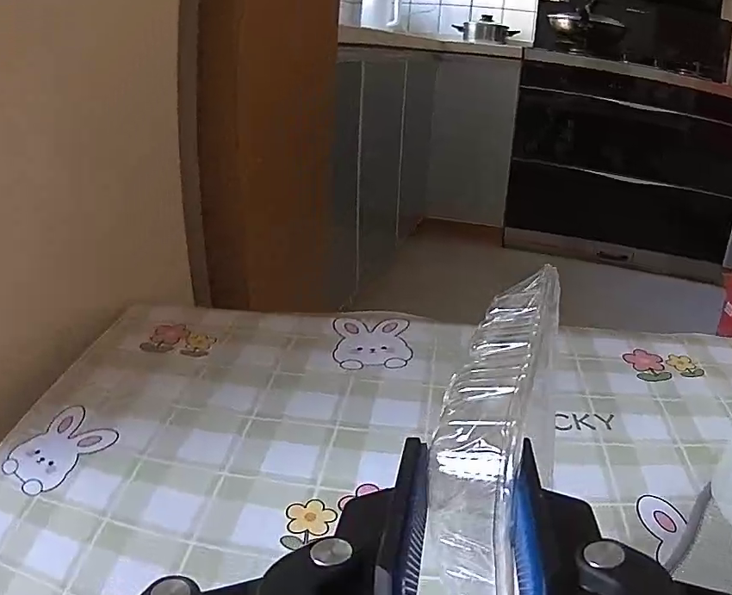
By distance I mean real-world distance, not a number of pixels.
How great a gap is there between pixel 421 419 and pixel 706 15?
2.335 m

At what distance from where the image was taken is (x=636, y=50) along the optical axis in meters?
1.871

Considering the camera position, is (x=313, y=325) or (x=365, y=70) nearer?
(x=313, y=325)

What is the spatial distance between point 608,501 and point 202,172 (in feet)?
2.041

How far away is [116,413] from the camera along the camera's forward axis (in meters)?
0.389

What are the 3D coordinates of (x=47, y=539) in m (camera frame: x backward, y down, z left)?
(-0.271, 0.149, 0.214)

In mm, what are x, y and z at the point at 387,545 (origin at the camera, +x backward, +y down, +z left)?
(-81, 41, -2)

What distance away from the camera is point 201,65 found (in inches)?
24.44

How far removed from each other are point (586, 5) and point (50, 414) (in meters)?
2.237

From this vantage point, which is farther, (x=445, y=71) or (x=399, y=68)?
(x=445, y=71)

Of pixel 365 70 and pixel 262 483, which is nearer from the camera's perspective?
pixel 262 483

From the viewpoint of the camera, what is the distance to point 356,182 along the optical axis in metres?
1.339

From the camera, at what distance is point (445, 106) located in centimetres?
189.9

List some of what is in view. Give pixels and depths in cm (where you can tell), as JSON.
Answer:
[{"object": "black oven", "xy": [630, 158], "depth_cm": 173.5}, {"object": "clear plastic clamshell container", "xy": [497, 433]}]

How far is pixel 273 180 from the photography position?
0.764 metres

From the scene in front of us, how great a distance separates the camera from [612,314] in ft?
5.074

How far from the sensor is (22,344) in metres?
0.431

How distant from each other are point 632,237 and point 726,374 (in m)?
1.619
